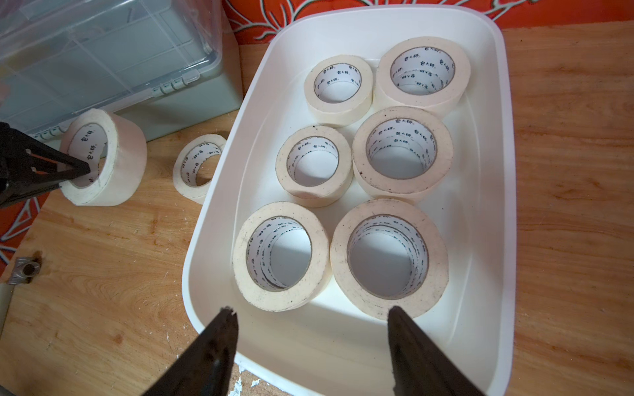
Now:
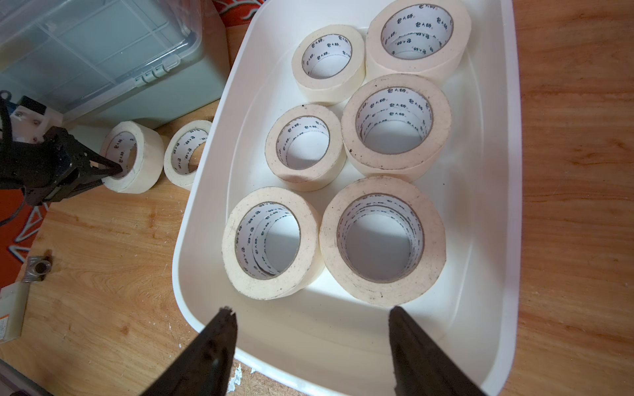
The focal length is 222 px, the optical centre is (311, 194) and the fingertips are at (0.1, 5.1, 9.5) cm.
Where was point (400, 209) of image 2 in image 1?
[404, 230]
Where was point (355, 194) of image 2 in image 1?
[365, 214]
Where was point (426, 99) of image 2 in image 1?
[431, 132]
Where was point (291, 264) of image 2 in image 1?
[302, 277]
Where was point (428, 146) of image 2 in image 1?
[432, 175]
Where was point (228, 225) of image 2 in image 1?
[239, 237]
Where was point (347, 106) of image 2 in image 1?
[358, 131]
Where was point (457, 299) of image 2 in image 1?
[455, 317]
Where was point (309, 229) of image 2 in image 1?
[321, 244]
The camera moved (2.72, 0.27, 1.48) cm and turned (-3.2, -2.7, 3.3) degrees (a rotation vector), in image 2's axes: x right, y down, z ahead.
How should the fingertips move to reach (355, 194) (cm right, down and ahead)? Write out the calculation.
In image 1: (365, 214)
Lens distortion: small
Corrected for the turn = (365, 214) rotated by (3.2, 2.7, -3.3) degrees = (377, 198)
Parallax in x = 377 - 355 = 22 px
Pixels from centre = 377 - 311 = 66 px
Depth = (focal length × move right - pixels from centre × move ahead) / parallax = (222 × 2.72 - 66 × 1.48) / 22 = (603.84 - 97.68) / 22 = 506.16 / 22 = 23.0 cm
Right of the camera = (x - centre x) × depth / focal length = (355 - 311) × 23.0 / 222 = 4.6 cm
Down from the camera = (y - centre y) × depth / focal length = (194 - 194) × 23.0 / 222 = 0.0 cm
From the fingertips = (right, down, depth) - fingertips = (4.6, 0.0, 23.0) - (0.1, 5.1, 9.5) = (4.5, -5.1, 13.5) cm
Between the fingers? no
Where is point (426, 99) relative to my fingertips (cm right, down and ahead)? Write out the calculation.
In image 1: (431, 132)
Lens distortion: small
Corrected for the turn = (431, 132) rotated by (3.2, 2.7, -3.3) degrees = (443, 109)
Parallax in x = 443 - 426 = 17 px
Pixels from centre = 443 - 311 = 132 px
Depth = (focal length × move right - pixels from centre × move ahead) / parallax = (222 × 2.72 - 132 × 1.48) / 17 = (603.84 - 195.36) / 17 = 408.48 / 17 = 24.0 cm
Right of the camera ≈ 12.4 cm
Down from the camera ≈ -9.6 cm
From the fingertips = (right, down, depth) - fingertips = (12.4, -9.6, 24.0) - (0.1, 5.1, 9.5) = (12.3, -14.7, 14.5) cm
Between the fingers? no
